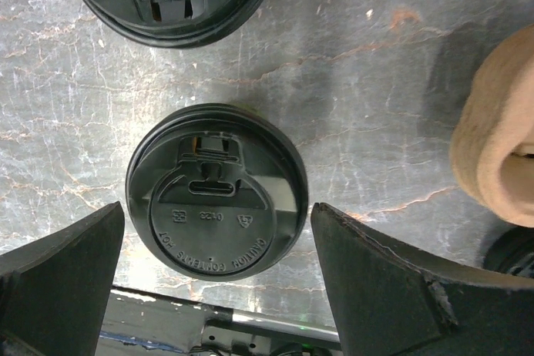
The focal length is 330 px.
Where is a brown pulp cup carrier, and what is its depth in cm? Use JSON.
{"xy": [499, 140], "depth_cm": 16.6}
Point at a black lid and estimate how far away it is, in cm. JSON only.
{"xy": [218, 186], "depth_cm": 14.8}
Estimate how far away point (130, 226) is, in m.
0.303
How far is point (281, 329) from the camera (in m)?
0.322
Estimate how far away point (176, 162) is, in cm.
14.8
